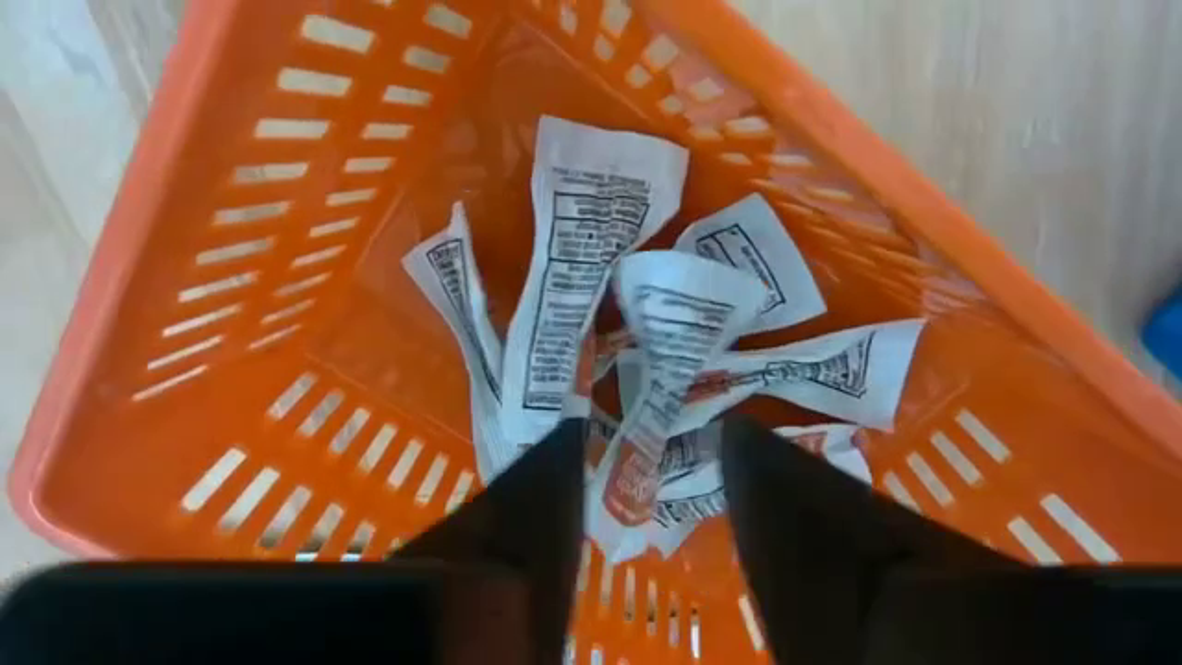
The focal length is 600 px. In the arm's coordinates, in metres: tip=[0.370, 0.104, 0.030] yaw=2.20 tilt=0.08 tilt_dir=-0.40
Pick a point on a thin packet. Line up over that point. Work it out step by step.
Thin packet: pixel (651, 459)
Going straight down, the gripper lands at: (650, 421)
Error right in the image: about 0.001 m
Error up in the image: about -0.008 m
Image right, in the arm's axes = (cos(yaw), sin(yaw)) = (cos(2.20), sin(2.20)) = (-0.589, 0.808)
Image up, in the arm's axes = (-sin(yaw), cos(yaw)) = (-0.808, -0.589)
Move = error right * image right + error up * image up = 0.001 * (-0.589, 0.808) + (-0.008) * (-0.808, -0.589) = (0.006, 0.006) m
Target = tip + move = (0.370, 0.104) + (0.006, 0.006) = (0.376, 0.110) m
Distance to move = sqrt(0.006^2 + 0.006^2) = 0.008 m
Lined up before the move (within 0.02 m)? 0.008 < 0.02, so yes
